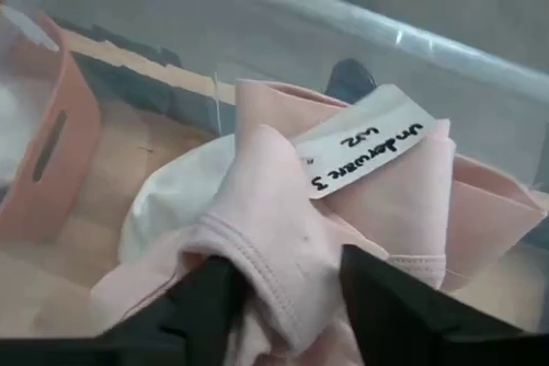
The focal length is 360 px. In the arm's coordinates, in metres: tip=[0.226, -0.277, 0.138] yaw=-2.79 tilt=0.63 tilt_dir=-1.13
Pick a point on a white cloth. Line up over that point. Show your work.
White cloth: at (164, 208)
Going straight down, the gripper lands at: (293, 259)
Error right in the picture ≈ -0.080 m
Error up in the picture ≈ 0.044 m
Picture right, in the arm's axes = (cos(yaw), sin(yaw)) = (cos(-2.79), sin(-2.79)) = (-0.939, -0.344)
Picture up, in the arm's axes = (-sin(yaw), cos(yaw)) = (0.344, -0.939)
Move = error right × picture right + error up × picture up = -0.080 × (-0.939, -0.344) + 0.044 × (0.344, -0.939) = (0.090, -0.014) m
Goal = tip + move = (0.226, -0.277) + (0.090, -0.014) = (0.316, -0.291) m
Distance to move = √(0.090² + (-0.014)²) = 0.091 m
Lined up already (within 0.02 m)? 0.091 ≥ 0.02, so no
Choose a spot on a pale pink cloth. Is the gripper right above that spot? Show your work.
Pale pink cloth: at (384, 208)
Going straight down, the gripper lands at: (293, 259)
Error right in the picture ≈ 0.029 m
Error up in the picture ≈ 0.016 m
Picture right, in the arm's axes = (cos(yaw), sin(yaw)) = (cos(-2.79), sin(-2.79)) = (-0.939, -0.344)
Picture up, in the arm's axes = (-sin(yaw), cos(yaw)) = (0.344, -0.939)
Move = error right × picture right + error up × picture up = 0.029 × (-0.939, -0.344) + 0.016 × (0.344, -0.939) = (-0.022, -0.025) m
Goal = tip + move = (0.226, -0.277) + (-0.022, -0.025) = (0.204, -0.302) m
Distance to move = √((-0.022)² + (-0.025)²) = 0.033 m
Lined up (within 0.02 m)? 0.033 ≥ 0.02, so no
